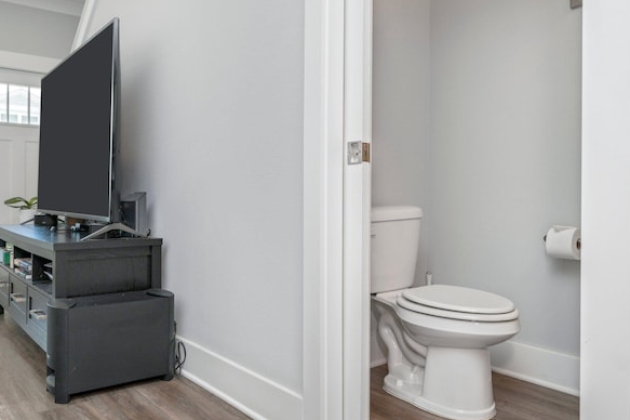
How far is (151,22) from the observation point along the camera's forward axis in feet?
8.34

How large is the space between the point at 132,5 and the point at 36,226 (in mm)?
1364

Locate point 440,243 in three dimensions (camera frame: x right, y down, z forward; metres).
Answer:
(0.63, 0.16, 2.59)

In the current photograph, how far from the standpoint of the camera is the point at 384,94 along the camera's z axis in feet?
7.76

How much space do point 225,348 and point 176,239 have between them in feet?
1.91

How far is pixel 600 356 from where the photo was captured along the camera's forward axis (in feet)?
2.79

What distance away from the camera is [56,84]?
290 centimetres

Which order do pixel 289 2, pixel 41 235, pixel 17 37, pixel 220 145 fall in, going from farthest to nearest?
pixel 17 37, pixel 41 235, pixel 220 145, pixel 289 2

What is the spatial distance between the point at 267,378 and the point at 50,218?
6.55ft

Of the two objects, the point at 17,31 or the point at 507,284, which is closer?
the point at 507,284

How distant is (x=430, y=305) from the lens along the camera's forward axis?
1.83 meters

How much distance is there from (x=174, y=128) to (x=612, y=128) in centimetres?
185

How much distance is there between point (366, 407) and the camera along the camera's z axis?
1.53 meters

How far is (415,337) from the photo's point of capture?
1920 mm

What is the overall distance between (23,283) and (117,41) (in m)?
1.25

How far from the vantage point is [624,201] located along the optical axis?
0.83m

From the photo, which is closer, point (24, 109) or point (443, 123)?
point (443, 123)

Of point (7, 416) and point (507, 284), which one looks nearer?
point (7, 416)

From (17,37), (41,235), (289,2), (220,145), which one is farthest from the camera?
(17,37)

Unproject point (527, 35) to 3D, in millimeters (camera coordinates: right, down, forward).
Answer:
(908, -745, 2205)

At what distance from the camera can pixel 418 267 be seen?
261 centimetres

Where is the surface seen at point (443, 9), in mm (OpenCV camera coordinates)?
(634, -988, 2554)

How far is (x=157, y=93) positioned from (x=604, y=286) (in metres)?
2.13
